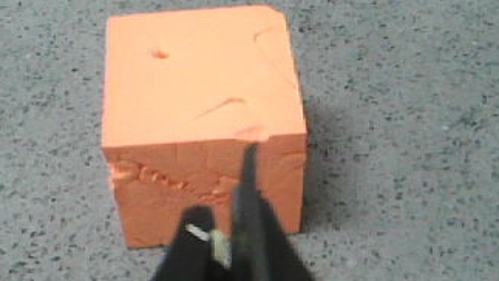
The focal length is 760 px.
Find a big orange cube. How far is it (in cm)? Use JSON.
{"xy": [203, 121], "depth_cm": 23.5}
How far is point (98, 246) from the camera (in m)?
0.27
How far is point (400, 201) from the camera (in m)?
0.28
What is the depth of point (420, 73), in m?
0.33
